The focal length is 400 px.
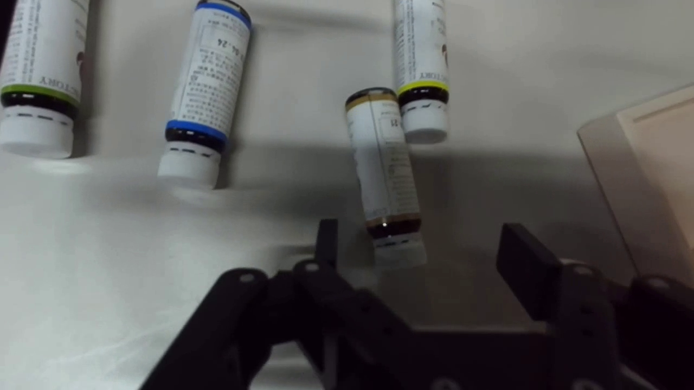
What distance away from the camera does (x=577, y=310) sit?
95 millimetres

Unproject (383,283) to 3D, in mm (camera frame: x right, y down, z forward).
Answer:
(15, 39, 179)

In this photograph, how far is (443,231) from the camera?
7.48 inches

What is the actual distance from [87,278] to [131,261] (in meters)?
0.016

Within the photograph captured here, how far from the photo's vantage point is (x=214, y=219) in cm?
16.8

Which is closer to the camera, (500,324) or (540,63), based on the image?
(500,324)

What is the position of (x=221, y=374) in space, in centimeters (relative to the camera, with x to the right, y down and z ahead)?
(-2.6, 3.6, 8.1)

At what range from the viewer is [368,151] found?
0.548 ft

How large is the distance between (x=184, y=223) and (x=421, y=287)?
0.352 ft

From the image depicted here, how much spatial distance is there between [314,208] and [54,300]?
0.105 meters

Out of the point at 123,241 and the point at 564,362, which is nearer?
the point at 564,362

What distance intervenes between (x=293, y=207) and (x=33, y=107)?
10.1 cm

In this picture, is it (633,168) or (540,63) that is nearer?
(633,168)

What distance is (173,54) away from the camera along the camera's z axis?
0.583 ft

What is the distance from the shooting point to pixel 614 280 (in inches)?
8.04

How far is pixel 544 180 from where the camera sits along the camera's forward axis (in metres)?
0.207

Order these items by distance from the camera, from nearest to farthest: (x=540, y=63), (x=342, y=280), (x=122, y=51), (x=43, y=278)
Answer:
(x=342, y=280)
(x=43, y=278)
(x=122, y=51)
(x=540, y=63)

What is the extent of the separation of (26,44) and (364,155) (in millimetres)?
131

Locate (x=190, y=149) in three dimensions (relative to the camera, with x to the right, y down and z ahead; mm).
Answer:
(-60, -18, 149)

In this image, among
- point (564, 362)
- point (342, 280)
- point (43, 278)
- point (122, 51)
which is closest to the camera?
point (564, 362)

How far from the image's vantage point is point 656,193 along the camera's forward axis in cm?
18.9

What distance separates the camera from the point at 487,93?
0.686 feet

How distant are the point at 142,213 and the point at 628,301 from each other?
0.173 m
